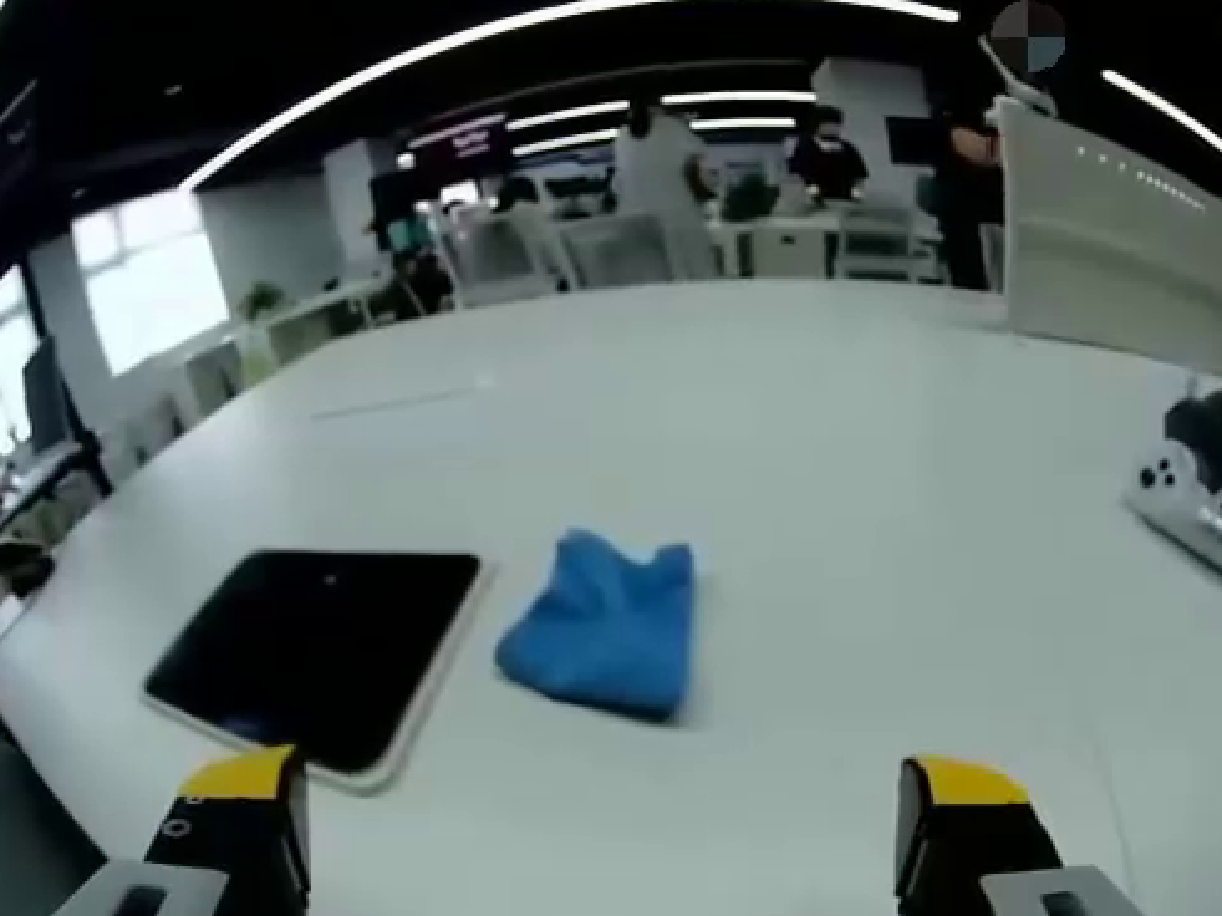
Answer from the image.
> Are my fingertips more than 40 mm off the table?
Yep.
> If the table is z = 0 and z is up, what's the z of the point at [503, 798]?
0 mm.
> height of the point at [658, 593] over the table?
16 mm.
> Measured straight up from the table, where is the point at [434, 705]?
0 mm.
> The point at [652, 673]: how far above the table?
18 mm.
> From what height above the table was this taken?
190 mm.
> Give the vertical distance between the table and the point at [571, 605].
17 mm.
